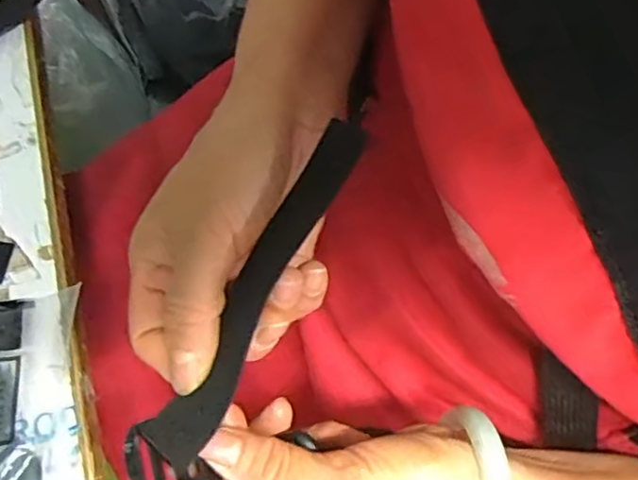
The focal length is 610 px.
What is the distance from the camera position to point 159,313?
0.852ft

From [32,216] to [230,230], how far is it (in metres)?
0.19

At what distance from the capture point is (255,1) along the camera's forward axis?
27.7 cm

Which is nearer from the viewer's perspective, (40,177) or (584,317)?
(584,317)

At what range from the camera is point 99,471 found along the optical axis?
324 millimetres

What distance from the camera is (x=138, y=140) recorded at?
1.474 ft

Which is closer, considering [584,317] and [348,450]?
[584,317]

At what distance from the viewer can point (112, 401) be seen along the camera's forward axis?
18.01 inches

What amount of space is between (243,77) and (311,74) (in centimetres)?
3.5

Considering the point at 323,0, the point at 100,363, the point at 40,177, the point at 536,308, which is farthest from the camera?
the point at 100,363

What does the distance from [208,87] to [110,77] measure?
0.31m

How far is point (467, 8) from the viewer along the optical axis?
198 mm

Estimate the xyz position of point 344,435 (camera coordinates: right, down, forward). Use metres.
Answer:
(0.012, 0.087, 0.275)

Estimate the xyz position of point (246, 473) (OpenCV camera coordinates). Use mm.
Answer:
(-28, 89, 236)

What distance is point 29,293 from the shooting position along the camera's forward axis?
34.7cm

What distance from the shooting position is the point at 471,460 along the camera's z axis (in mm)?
245

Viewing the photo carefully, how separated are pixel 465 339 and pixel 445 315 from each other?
15mm

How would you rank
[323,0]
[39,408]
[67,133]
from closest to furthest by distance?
[323,0]
[39,408]
[67,133]

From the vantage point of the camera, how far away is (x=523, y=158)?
205 mm

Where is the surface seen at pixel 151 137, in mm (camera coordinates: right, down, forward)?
(-123, -75, 449)

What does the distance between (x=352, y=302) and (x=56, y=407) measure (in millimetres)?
168

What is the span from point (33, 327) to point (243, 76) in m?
0.20
